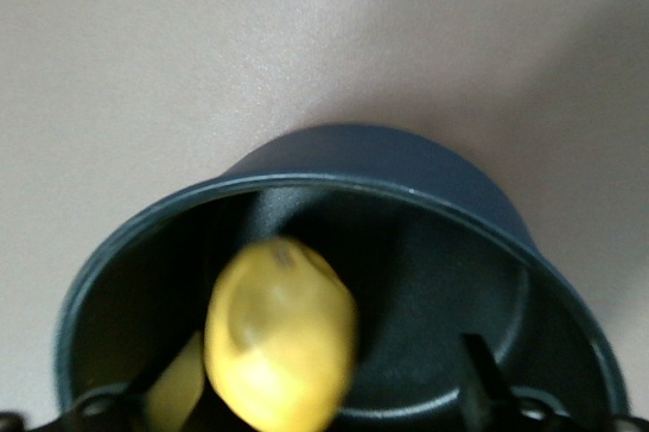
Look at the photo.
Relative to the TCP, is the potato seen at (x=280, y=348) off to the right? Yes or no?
No.
